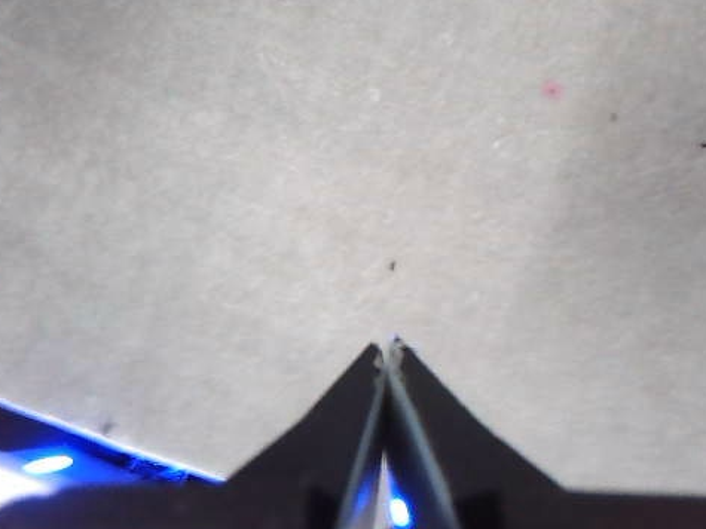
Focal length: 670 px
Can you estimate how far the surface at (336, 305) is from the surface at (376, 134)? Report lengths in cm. About 9.7 centimetres, straight-line.
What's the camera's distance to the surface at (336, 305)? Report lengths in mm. Depth: 358 millimetres.
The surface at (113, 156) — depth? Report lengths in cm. The depth is 36.8 centimetres.
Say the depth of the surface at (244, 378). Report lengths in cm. Maybe 35.5 centimetres.
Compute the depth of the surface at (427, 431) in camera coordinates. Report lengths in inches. Its depth is about 3.7 inches.
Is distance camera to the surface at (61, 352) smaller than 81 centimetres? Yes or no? Yes
